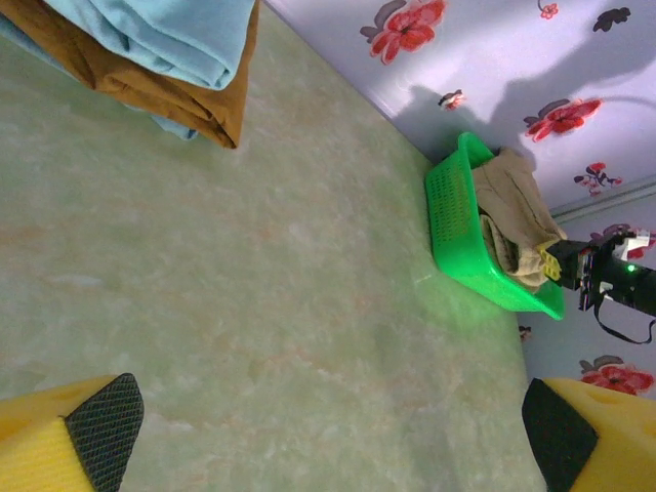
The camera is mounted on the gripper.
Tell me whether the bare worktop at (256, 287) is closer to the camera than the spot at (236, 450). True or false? false
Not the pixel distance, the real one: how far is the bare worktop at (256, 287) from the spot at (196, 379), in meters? 0.099 meters
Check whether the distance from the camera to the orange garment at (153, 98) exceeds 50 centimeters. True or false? false
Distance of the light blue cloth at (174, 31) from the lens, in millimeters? 285 millimeters
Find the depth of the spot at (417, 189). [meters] 0.689 meters
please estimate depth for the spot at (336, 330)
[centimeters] 43.3 centimeters
